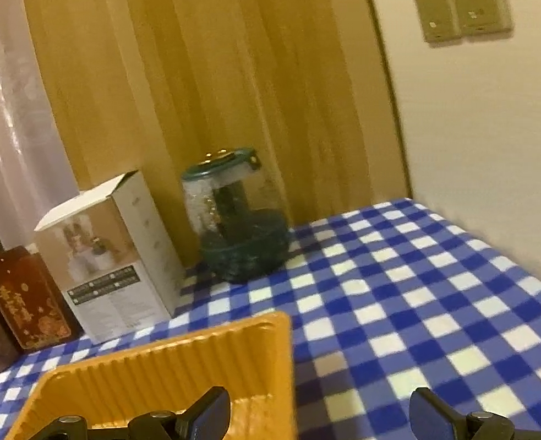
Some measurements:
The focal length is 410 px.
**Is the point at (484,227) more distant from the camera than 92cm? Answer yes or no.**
no

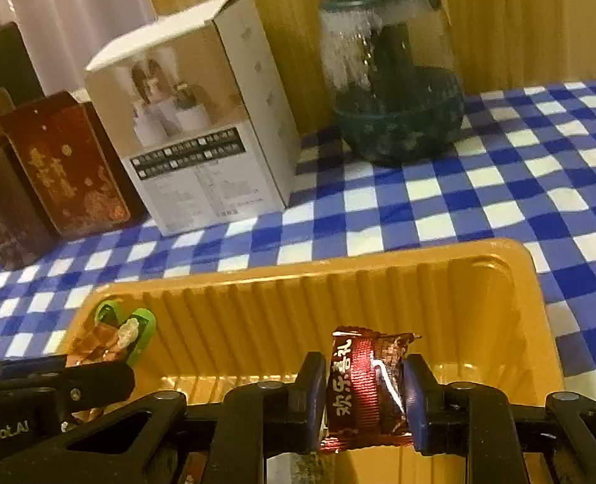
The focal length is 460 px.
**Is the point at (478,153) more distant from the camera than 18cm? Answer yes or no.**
yes

